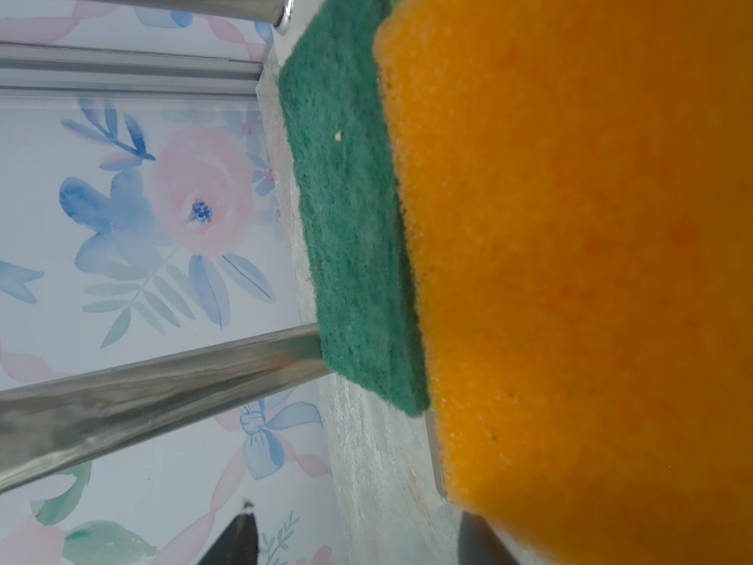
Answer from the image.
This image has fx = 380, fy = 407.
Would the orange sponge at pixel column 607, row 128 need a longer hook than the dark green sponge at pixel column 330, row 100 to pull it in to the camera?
No
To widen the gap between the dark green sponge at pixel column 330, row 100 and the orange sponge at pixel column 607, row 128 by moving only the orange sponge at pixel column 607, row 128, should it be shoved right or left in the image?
Right
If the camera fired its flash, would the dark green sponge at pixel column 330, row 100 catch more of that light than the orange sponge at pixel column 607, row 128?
No
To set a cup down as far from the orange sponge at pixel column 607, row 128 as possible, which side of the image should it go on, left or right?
Left
